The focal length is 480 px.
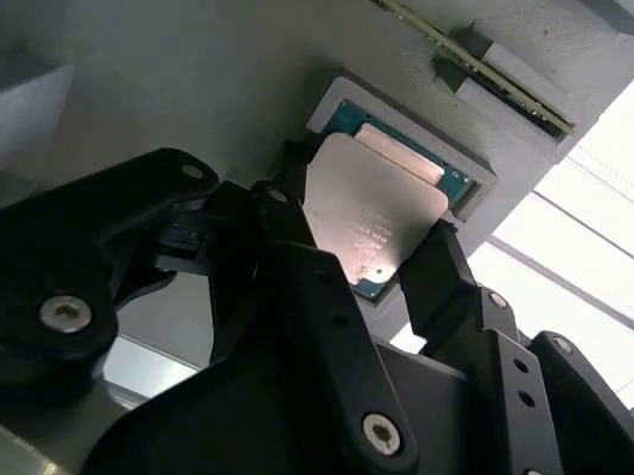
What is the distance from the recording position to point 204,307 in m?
0.186

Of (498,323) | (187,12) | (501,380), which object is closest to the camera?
(501,380)

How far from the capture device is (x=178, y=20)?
0.133 m

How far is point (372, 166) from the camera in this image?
0.440 feet

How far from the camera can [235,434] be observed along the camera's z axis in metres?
0.063

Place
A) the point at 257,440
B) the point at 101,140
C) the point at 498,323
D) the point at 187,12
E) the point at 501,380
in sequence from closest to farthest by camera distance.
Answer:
the point at 257,440, the point at 501,380, the point at 498,323, the point at 187,12, the point at 101,140

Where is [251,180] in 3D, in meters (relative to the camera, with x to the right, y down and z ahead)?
(-0.021, -0.019, 0.157)

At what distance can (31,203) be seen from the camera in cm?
7.8

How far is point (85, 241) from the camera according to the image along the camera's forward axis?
76mm

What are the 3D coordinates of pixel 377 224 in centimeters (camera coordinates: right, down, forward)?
(1.8, -0.4, 14.3)

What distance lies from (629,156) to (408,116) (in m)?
0.080

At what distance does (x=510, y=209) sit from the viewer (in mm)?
157

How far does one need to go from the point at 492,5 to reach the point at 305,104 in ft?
0.193

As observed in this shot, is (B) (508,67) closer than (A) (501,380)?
No

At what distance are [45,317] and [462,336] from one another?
0.084 metres

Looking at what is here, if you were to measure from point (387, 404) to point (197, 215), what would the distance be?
58mm

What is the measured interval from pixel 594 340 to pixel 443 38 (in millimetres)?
150

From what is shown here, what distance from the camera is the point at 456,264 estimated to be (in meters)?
0.129

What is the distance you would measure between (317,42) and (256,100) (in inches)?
0.98

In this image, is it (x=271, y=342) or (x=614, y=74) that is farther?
(x=614, y=74)

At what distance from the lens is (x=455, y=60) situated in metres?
0.133

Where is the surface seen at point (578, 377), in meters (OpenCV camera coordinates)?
(0.056, 0.030, 0.100)
